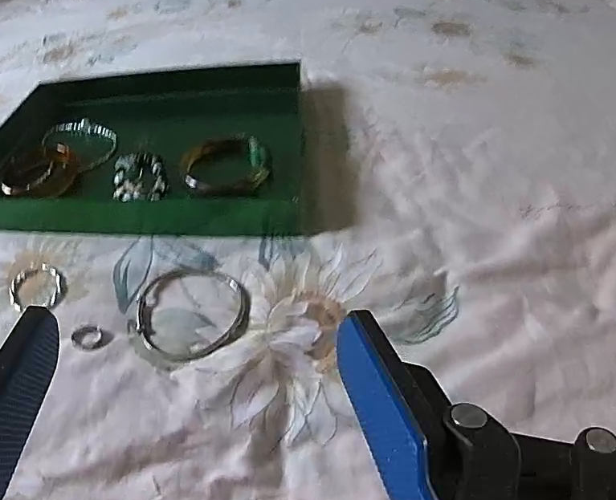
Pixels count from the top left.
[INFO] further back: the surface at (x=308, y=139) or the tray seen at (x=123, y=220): The surface at (x=308, y=139).
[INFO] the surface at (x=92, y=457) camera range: 22.6 centimetres.
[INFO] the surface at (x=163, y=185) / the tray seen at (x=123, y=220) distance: 5.3 centimetres.
